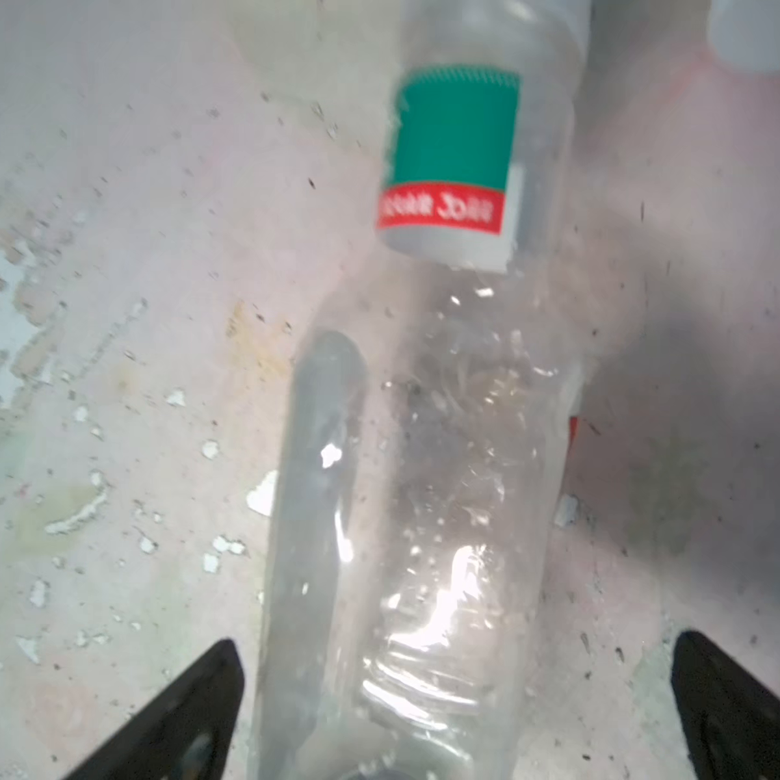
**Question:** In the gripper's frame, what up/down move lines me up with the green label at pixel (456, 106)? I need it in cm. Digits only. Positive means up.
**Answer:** 9.8

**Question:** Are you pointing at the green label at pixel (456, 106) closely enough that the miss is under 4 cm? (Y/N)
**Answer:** N

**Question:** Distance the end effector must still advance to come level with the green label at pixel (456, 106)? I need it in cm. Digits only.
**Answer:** 3.6

